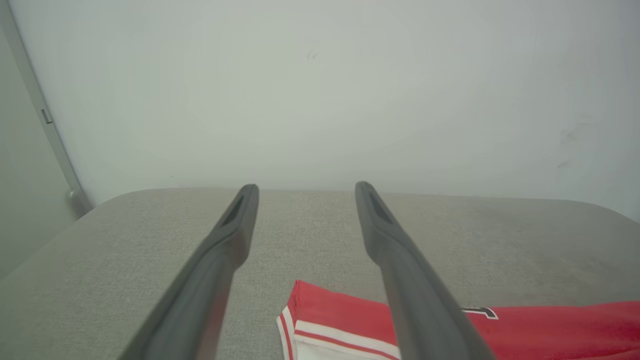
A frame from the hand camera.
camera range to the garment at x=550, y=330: 24 cm.
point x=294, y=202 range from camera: 46 cm.
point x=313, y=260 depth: 32 cm.
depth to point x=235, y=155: 66 cm.
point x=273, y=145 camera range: 65 cm.
